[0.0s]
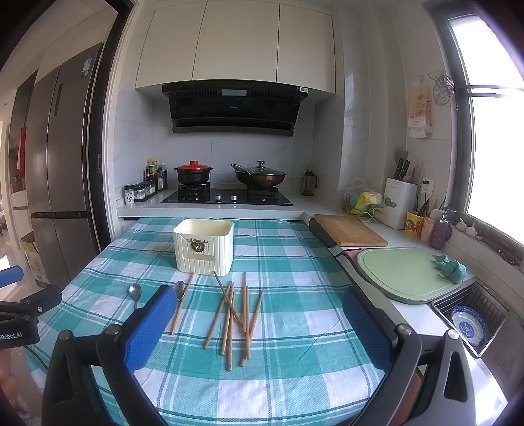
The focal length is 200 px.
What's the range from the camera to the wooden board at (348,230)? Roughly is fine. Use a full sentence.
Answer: The depth at the wooden board at (348,230) is 74 cm.
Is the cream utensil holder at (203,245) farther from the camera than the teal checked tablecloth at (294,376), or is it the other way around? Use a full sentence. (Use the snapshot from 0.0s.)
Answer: From the camera's viewpoint, the farther of the cream utensil holder at (203,245) and the teal checked tablecloth at (294,376) is the cream utensil holder.
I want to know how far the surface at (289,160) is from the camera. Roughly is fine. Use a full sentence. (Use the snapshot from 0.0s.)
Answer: The surface at (289,160) is at a depth of 149 cm.
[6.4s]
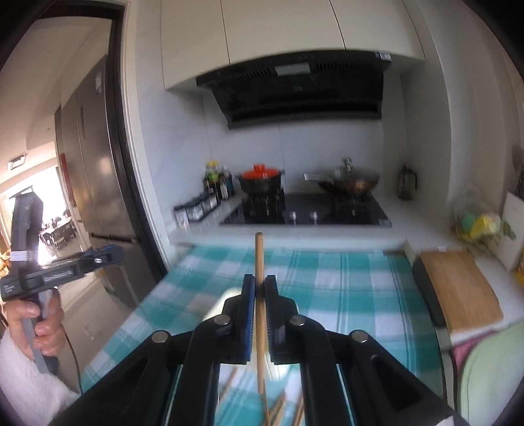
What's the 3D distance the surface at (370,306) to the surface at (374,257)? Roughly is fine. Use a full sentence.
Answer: Taking depth into account, the surface at (370,306) and the surface at (374,257) are 23 cm apart.
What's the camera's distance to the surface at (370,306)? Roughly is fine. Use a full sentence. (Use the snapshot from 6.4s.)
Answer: The depth of the surface at (370,306) is 44 cm.
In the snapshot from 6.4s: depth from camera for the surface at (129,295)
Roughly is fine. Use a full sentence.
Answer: From the lens, the surface at (129,295) is about 135 cm away.
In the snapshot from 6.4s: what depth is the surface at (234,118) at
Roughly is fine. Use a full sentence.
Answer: The surface at (234,118) has a depth from the camera of 104 cm.
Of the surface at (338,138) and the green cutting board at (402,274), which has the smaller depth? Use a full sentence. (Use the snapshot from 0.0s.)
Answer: Between the surface at (338,138) and the green cutting board at (402,274), the lens is nearest to the green cutting board at (402,274).
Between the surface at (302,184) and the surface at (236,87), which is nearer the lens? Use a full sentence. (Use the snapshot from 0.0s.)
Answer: Measured from the camera, the closer of the surface at (236,87) and the surface at (302,184) is the surface at (236,87).
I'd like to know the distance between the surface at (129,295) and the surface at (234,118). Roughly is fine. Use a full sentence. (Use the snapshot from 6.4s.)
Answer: The surface at (129,295) and the surface at (234,118) are 155 cm apart.
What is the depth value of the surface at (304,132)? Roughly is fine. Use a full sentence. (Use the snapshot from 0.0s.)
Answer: The z-distance from the camera to the surface at (304,132) is 143 cm.
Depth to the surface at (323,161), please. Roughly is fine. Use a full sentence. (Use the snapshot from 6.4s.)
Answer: The estimated depth of the surface at (323,161) from the camera is 110 cm.
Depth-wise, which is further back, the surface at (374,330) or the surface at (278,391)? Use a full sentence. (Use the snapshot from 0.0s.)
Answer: Between the surface at (374,330) and the surface at (278,391), the more distant from the lens is the surface at (278,391).
